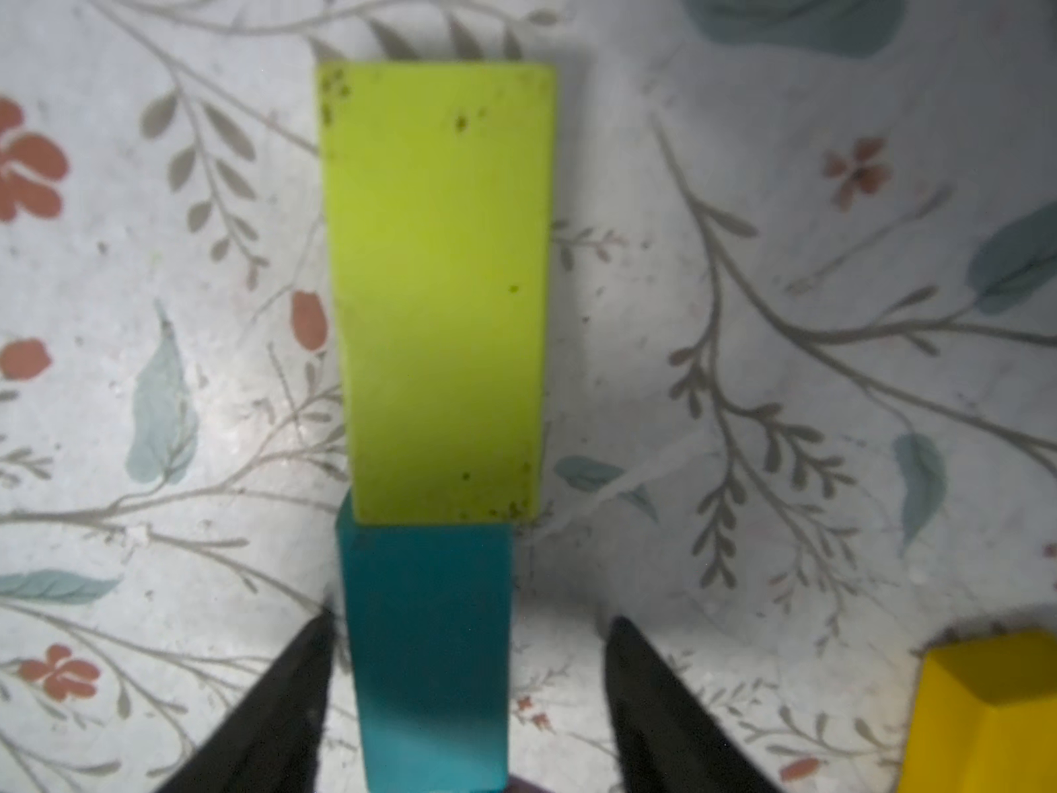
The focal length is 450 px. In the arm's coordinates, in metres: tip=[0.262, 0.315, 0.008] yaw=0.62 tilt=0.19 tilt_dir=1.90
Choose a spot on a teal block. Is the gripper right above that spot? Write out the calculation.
Teal block: at (428, 653)
Where the gripper would land: (475, 641)
Error right in the image ≈ -0.009 m
Error up in the image ≈ 0.011 m (measured parallel to the ground, though from here the point appears below the landing spot)
Image right, in the arm's axes = (cos(yaw), sin(yaw)) = (cos(0.62), sin(0.62)) = (0.814, 0.581)
Image up, in the arm's axes = (-sin(yaw), cos(yaw)) = (-0.581, 0.814)
Move = error right * image right + error up * image up = -0.009 * (0.814, 0.581) + 0.011 * (-0.581, 0.814) = (-0.014, 0.004) m
Goal = tip + move = (0.262, 0.315) + (-0.014, 0.004) = (0.248, 0.319) m
Distance to move = sqrt((-0.014)^2 + 0.004^2) = 0.015 m
Lined up (within 0.02 m)? 0.015 < 0.02, so yes
